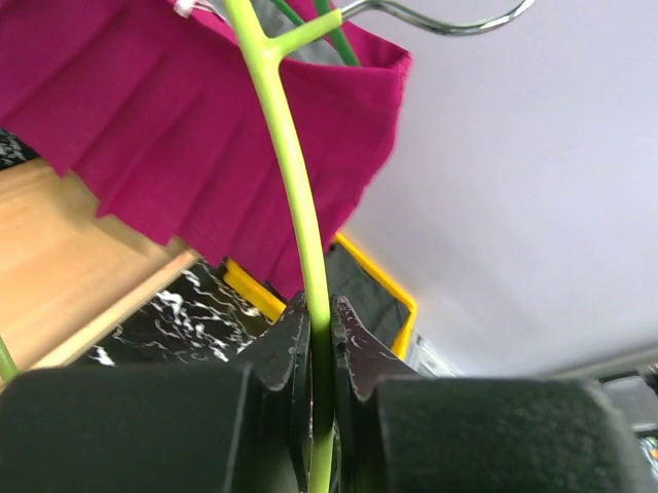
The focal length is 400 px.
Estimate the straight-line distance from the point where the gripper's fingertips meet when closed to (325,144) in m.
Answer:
0.309

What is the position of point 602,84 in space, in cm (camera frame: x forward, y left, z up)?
(52.7, -36.2, 22.1)

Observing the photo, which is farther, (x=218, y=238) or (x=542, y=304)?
(x=542, y=304)

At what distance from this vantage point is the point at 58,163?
513 mm

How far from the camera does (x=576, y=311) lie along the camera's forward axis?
749 mm

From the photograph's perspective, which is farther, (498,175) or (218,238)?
(498,175)

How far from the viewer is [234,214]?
0.515 m

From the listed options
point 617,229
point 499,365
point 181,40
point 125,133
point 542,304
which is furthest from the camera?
point 499,365

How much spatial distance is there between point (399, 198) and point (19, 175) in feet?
1.922

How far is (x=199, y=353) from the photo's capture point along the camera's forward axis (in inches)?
23.67

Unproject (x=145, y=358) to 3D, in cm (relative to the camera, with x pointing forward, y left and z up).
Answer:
(55.1, 25.6, -15.1)

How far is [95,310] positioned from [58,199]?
17.9 cm

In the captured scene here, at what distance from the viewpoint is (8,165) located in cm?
56.0

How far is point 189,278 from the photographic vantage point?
0.649 meters

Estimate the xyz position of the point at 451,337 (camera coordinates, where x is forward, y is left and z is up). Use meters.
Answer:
(0.912, -0.276, -0.199)

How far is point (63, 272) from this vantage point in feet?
1.758

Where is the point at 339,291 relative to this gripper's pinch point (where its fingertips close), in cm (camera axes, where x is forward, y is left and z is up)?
(63.8, -2.0, -6.1)

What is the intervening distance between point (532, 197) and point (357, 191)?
0.350m

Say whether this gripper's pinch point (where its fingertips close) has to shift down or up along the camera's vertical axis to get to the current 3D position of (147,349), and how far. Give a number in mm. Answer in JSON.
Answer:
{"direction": "down", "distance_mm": 120}

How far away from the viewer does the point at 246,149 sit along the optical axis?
1.478 ft

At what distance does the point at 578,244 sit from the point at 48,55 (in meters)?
0.782

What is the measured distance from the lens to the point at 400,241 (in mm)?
804

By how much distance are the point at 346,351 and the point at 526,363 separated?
92.3cm

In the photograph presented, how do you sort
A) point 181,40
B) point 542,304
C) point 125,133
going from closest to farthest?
point 181,40 < point 125,133 < point 542,304

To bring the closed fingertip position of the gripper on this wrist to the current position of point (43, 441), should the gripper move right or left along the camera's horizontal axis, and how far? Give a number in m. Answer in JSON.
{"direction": "left", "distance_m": 0.020}

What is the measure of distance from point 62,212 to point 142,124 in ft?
0.745

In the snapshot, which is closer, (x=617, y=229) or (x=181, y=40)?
(x=181, y=40)
